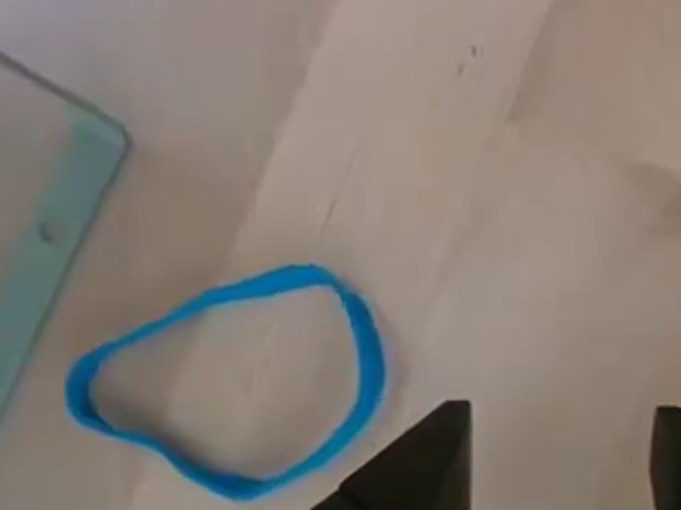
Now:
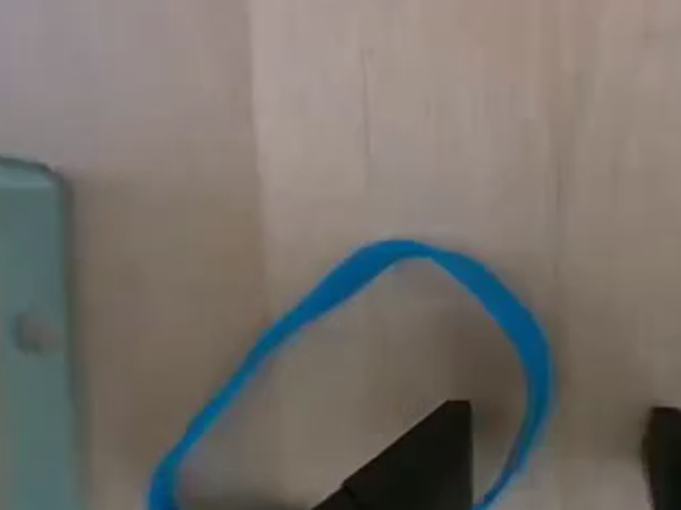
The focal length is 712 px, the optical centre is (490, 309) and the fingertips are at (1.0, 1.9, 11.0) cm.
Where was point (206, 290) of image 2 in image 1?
[184, 249]
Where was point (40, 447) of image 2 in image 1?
[19, 308]
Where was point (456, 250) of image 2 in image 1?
[357, 293]
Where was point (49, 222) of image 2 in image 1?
[106, 166]
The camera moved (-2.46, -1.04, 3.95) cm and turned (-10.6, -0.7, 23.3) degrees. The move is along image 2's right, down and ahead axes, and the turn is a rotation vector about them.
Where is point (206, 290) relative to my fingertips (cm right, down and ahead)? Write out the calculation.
Same point in image 1: (184, 249)
Lens distortion: small
Corrected for the turn = (184, 249) rotated by (10.6, 0.7, -23.3) degrees = (164, 245)
Disparity in y = 245 - 290 = -45 px
Pixels from centre = 245 - 309 = -64 px
Depth = (focal length * move down - pixels from centre * move ahead) / disparity = (712 * (-1.04) - (-64) * 3.95) / (-45) = (-740.48 - (-252.8)) / (-45) = -487.68 / (-45) = 10.8 cm
Right of the camera = (x - centre x) * depth / focal length = (206 - 490) * 10.8 / 712 = -4.3 cm
Down from the camera = (y - centre y) * depth / focal length = (290 - 309) * 10.8 / 712 = -0.3 cm
Offset = (right, down, depth) - fingertips = (-4.3, -0.3, 10.8) - (1.0, 1.9, 11.0) = (-5.3, -2.2, -0.2) cm
If I closed now, would that point be between the fingertips? no
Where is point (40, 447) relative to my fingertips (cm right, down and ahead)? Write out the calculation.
Same point in image 1: (19, 308)
Lens distortion: small
Corrected for the turn = (19, 308) rotated by (10.6, 0.7, -23.3) degrees = (46, 363)
Disparity in y = 363 - 447 = -84 px
Pixels from centre = 363 - 309 = 54 px
Depth = (focal length * move down - pixels from centre * move ahead) / disparity = (712 * (-1.04) - 54 * 3.95) / (-84) = (-740.48 - 213.3) / (-84) = -953.78 / (-84) = 11.4 cm
Right of the camera = (x - centre x) * depth / focal length = (40 - 490) * 11.4 / 712 = -7.2 cm
Down from the camera = (y - centre y) * depth / focal length = (447 - 309) * 11.4 / 712 = 2.2 cm
Offset = (right, down, depth) - fingertips = (-7.2, 2.2, 11.4) - (1.0, 1.9, 11.0) = (-8.2, 0.3, 0.4) cm
If I closed now, would that point be between the fingertips? no
